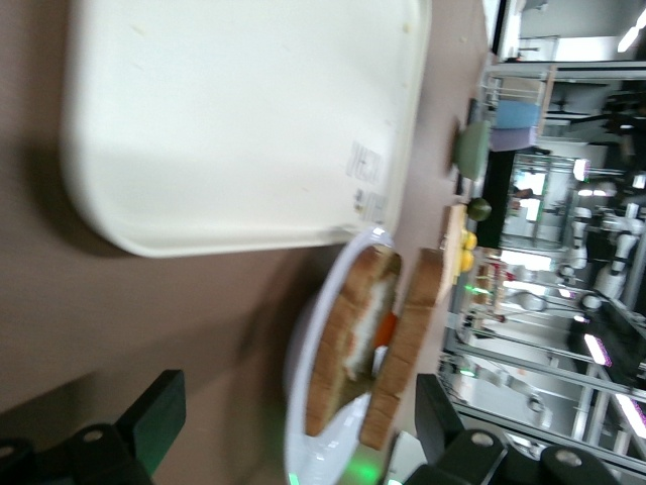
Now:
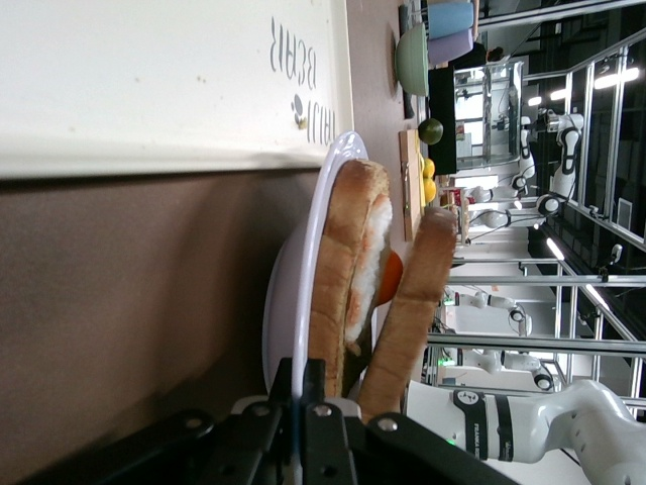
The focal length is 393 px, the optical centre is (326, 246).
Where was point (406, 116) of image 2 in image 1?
[457, 192]
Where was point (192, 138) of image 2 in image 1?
[292, 224]
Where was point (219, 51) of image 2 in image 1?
[318, 170]
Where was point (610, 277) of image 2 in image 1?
[637, 391]
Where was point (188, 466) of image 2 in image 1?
on the gripper
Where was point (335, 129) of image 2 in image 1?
[385, 210]
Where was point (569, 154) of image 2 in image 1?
[619, 256]
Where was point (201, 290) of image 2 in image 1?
[274, 312]
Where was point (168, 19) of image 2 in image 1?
[297, 160]
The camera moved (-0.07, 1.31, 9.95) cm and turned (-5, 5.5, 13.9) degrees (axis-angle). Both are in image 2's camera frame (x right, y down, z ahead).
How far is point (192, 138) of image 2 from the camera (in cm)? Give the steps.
Match in image 1: (292, 224)
Lens distortion: small
With the camera's turn undone = (292, 224) rotated by (5, -5.5, -13.9) degrees = (245, 203)
Parallax in y = 203 - 138 = 65 px
Pixels from centre = 203 - 246 = -43 px
Depth = (focal length · move down - pixels from centre · move ahead) / parallax = (393 · 1.31 - (-43) · 9.95) / 65 = (514.83 - (-427.85)) / 65 = 942.68 / 65 = 14.5 cm
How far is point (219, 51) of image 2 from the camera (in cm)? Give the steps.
Match in image 1: (318, 170)
Lens distortion: small
With the camera's turn undone = (318, 170) rotated by (5, -5.5, -13.9) degrees = (257, 142)
Parallax in y = 142 - 51 = 91 px
Pixels from centre = 142 - 246 = -104 px
Depth = (focal length · move down - pixels from centre · move ahead) / parallax = (393 · 1.31 - (-104) · 9.95) / 91 = (514.83 - (-1034.8)) / 91 = 1549.63 / 91 = 17.0 cm
